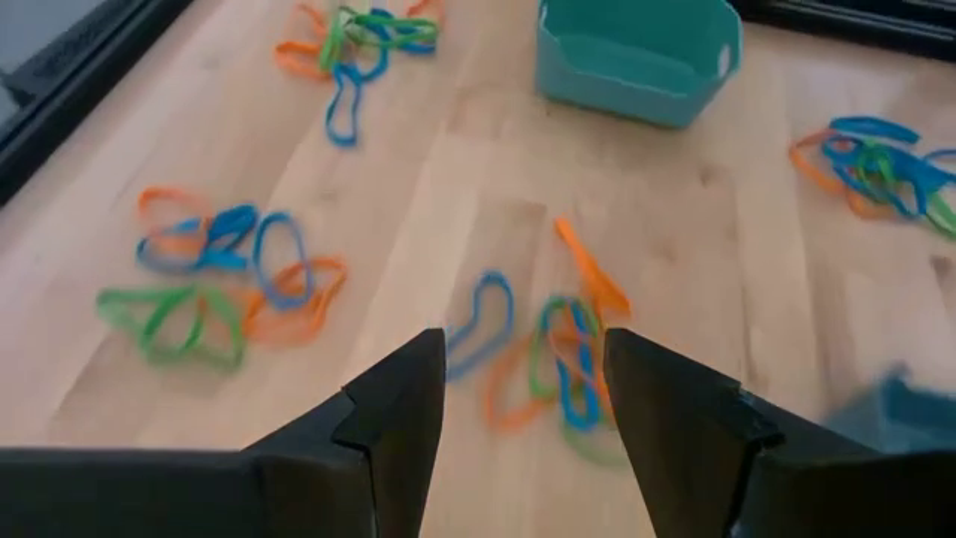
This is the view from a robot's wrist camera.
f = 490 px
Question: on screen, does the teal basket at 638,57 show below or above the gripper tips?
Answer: Above

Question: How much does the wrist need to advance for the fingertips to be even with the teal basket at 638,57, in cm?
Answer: Approximately 37.5 centimeters

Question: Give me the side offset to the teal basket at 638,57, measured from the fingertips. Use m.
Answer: Right 0.128 meters

